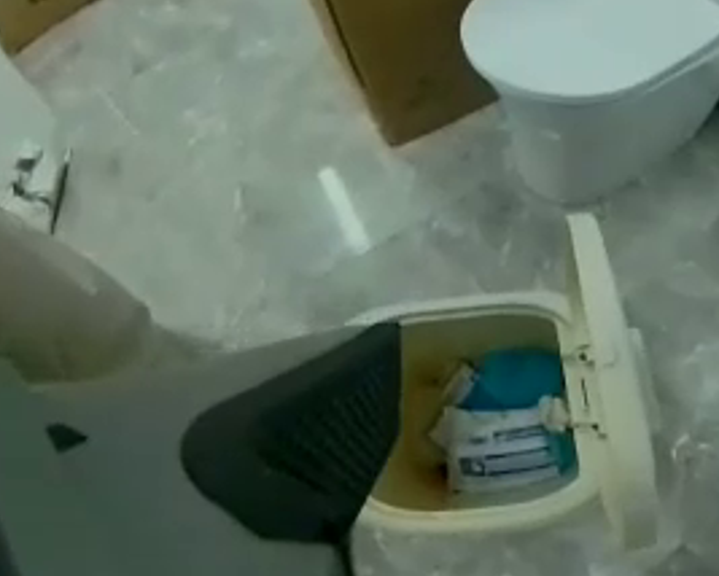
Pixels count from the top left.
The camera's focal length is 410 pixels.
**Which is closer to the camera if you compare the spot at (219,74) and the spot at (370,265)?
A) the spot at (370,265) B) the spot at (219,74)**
A) the spot at (370,265)

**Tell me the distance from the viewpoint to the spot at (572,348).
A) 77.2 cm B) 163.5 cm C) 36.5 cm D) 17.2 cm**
C) 36.5 cm

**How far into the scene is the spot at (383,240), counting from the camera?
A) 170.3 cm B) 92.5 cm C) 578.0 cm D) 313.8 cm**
B) 92.5 cm

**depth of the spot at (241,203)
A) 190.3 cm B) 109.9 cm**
B) 109.9 cm

